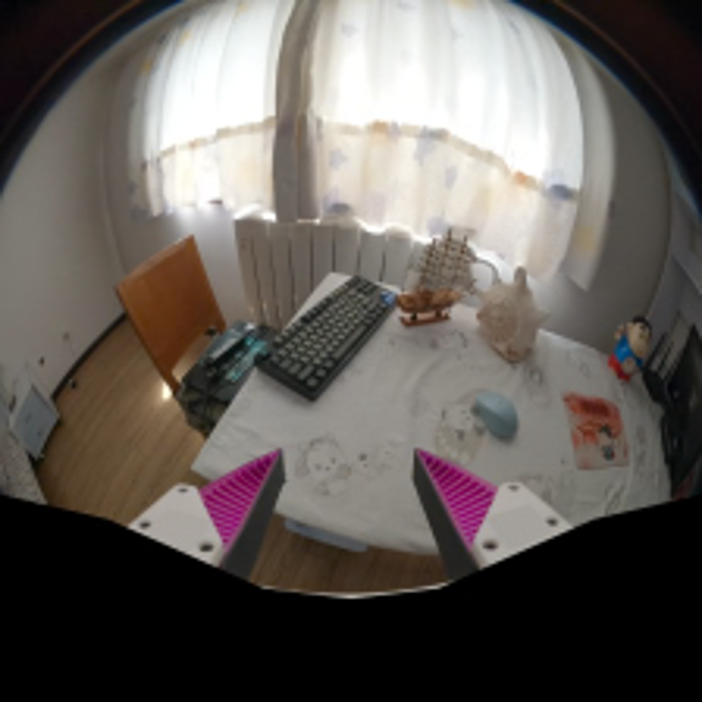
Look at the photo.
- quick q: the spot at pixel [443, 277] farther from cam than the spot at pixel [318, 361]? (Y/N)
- Y.
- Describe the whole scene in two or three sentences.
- A table with a white patterned cloth stands in a bright room, holding a black keyboard, a model sailing ship, a large pale shell, a light blue mouse, a red packet and a small figurine. Behind it are a white radiator and a window with sheer curtains, and a wooden chair stands to the left. Two gripper fingers with magenta ribbed pads reach in from the bottom.
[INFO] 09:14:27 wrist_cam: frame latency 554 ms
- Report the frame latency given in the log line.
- The frame latency is 554 ms.
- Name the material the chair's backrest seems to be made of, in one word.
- Wood
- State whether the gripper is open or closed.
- The gripper is open.
